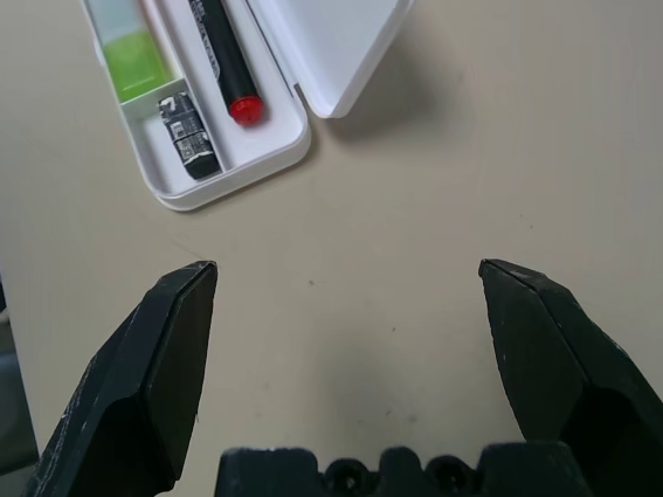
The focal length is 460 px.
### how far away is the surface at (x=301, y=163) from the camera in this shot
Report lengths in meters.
I'd say 0.236 m.

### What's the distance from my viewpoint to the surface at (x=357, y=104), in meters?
It's 0.245 m away.

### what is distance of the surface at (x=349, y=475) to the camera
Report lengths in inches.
About 2.5 in from the camera.

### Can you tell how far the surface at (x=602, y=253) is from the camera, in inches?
Roughly 8.4 in from the viewpoint.

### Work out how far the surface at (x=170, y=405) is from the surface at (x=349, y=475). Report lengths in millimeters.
About 39 mm.

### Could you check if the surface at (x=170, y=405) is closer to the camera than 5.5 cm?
Nope

